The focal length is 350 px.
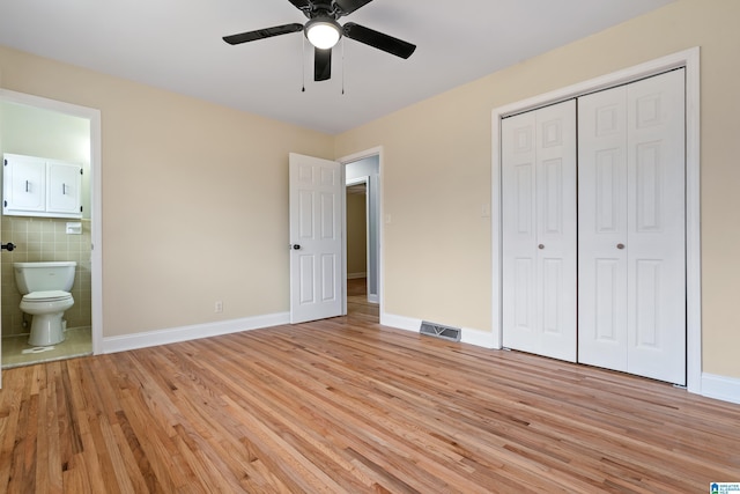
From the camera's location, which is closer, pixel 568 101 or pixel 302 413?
pixel 302 413

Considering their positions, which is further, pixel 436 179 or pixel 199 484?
pixel 436 179

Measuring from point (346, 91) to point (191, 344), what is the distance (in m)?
2.97

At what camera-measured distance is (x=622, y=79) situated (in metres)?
2.50

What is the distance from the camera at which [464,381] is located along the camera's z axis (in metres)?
2.47

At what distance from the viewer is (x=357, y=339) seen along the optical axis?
3.61 metres

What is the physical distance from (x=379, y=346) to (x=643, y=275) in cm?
219

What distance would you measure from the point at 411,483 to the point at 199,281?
3100mm

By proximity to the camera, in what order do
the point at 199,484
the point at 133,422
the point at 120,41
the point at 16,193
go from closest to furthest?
the point at 199,484 < the point at 133,422 < the point at 120,41 < the point at 16,193

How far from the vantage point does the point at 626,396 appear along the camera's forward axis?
2.20 metres

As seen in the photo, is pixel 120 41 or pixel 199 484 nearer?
pixel 199 484

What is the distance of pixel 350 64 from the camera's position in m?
2.99

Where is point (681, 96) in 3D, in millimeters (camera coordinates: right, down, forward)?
(2066, -997, 2301)

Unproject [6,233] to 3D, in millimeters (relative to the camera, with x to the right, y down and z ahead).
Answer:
(-3781, -144, 3607)

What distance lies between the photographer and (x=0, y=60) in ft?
8.84

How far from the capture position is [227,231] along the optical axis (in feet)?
12.8

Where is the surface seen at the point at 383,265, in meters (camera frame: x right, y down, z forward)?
(0.16, 0.23, 4.28)

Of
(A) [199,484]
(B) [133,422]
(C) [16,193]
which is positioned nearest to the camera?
(A) [199,484]

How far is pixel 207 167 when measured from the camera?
3758 millimetres

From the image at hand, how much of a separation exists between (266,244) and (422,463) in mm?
3248

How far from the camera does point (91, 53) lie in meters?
2.80

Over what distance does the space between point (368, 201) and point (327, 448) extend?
16.3 feet

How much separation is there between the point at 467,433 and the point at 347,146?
3.88 metres
